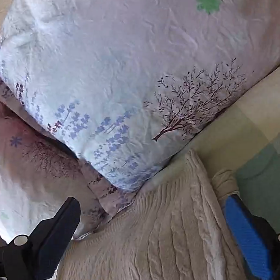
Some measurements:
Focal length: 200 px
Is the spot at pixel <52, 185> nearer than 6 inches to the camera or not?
no

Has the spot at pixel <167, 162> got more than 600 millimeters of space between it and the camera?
no

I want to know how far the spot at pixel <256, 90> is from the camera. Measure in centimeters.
roughly 18.8 centimeters

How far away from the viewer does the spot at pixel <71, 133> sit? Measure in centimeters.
roughly 27.3 centimeters

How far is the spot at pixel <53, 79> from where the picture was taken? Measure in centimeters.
roughly 22.7 centimeters

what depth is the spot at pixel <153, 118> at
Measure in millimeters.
roughly 230 millimeters

